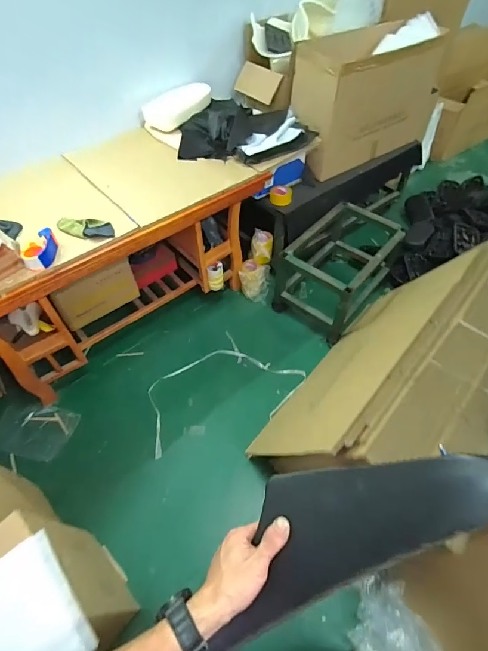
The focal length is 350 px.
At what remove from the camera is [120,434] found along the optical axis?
1.514 m

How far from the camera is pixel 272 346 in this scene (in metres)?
1.900

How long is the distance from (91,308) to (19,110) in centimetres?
94.1

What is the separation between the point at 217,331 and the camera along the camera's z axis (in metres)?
1.896

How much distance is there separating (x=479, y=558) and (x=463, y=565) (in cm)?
7.1

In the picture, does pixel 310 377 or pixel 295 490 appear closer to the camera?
pixel 295 490

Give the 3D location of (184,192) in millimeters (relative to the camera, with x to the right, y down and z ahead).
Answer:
(-246, -544, 1446)

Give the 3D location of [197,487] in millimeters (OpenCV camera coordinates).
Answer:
(-181, 627, 1366)

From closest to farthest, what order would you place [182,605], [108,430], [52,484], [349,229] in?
[182,605] < [52,484] < [108,430] < [349,229]

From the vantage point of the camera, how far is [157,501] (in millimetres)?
1345

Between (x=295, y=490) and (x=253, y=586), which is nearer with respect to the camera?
(x=253, y=586)

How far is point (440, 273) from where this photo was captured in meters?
1.466

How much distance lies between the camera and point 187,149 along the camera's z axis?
5.267ft

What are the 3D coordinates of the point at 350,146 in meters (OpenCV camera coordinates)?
(0.541, -0.907, 1.791)

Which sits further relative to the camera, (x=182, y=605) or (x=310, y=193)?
(x=310, y=193)

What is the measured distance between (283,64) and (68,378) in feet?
6.011

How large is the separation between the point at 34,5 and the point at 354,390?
1.814m

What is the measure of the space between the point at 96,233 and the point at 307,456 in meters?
1.016

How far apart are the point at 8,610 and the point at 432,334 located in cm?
127.8

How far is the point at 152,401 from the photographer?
1.625m

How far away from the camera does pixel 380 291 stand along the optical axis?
2.020m

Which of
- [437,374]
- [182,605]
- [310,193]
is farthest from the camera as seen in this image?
[310,193]

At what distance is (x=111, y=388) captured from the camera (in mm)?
1784
